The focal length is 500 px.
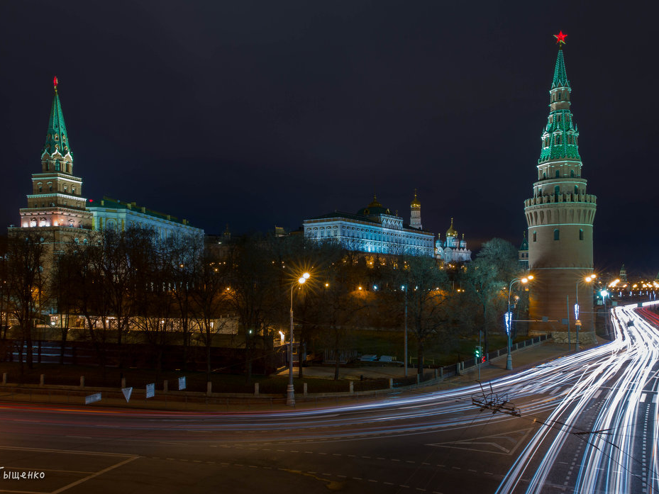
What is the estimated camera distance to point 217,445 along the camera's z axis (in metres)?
20.5

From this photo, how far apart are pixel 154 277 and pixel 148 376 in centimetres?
1058

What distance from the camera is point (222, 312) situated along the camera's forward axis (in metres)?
46.6

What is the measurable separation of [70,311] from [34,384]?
19.4 m

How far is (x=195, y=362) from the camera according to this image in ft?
143

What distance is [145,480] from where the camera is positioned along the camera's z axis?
16529 millimetres

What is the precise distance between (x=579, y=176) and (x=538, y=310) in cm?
1764

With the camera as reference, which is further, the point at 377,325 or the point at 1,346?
the point at 377,325

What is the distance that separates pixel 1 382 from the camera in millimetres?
37599

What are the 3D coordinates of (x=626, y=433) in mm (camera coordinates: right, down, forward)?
(12591, 7907, 20483)

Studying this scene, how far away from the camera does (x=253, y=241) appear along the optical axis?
47179mm

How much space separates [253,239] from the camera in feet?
159

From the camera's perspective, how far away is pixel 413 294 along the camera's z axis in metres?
42.5

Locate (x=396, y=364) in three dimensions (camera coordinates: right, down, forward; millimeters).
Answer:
(5999, 10532, 44409)

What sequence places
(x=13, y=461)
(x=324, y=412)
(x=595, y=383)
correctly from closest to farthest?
(x=13, y=461) → (x=324, y=412) → (x=595, y=383)

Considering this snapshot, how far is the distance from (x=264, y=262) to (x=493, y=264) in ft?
141

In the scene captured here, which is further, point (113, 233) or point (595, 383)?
point (113, 233)

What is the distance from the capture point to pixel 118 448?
2028 centimetres

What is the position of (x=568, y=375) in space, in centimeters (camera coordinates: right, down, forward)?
(1787, 960, 3639)

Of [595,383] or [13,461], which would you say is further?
[595,383]

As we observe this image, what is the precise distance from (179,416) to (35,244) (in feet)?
100

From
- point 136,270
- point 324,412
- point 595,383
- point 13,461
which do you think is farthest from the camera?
point 136,270

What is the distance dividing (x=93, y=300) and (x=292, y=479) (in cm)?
3600
